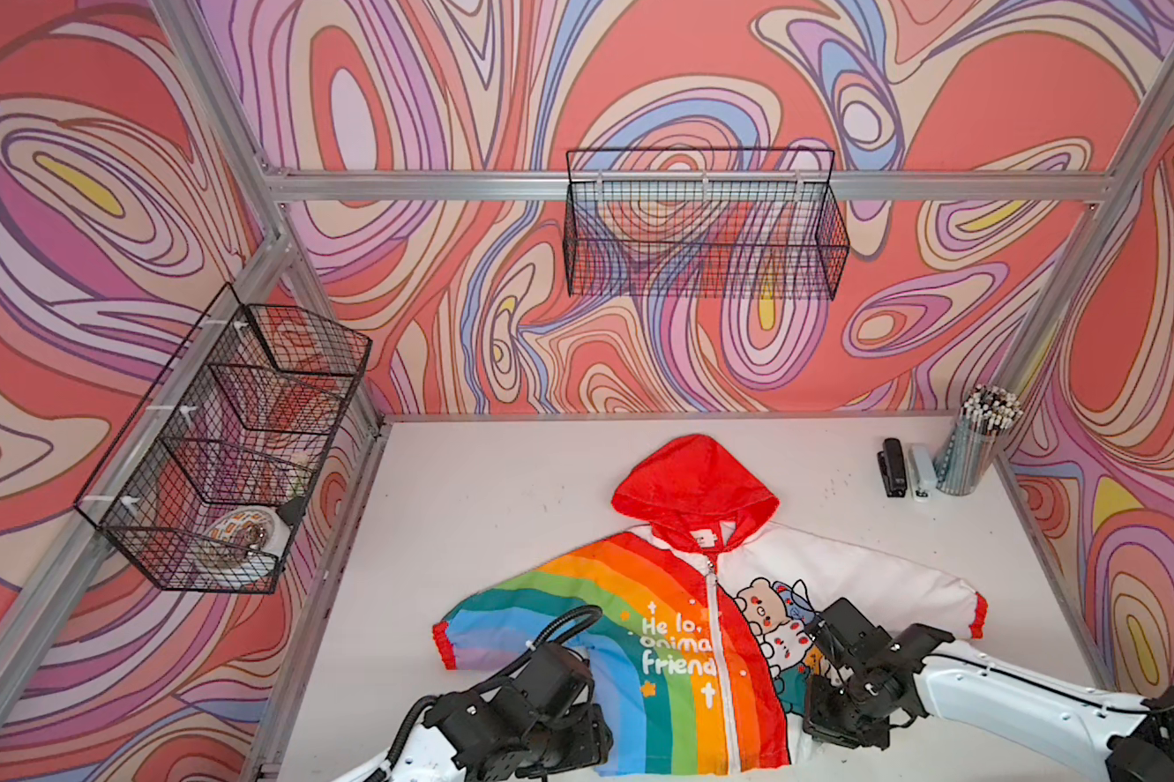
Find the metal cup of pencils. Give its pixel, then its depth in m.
(962, 454), 1.047 m
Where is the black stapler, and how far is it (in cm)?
(891, 459), 111.4 cm
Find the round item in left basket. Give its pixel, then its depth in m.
(248, 539), 0.720 m
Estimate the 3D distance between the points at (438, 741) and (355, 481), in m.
0.76
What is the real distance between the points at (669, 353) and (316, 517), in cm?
66.3
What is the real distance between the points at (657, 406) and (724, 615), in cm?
46.2
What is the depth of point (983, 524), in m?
1.09
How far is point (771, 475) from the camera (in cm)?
113.2
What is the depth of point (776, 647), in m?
0.93
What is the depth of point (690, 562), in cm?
101.1
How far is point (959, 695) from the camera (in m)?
0.57
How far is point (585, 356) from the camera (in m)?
1.16
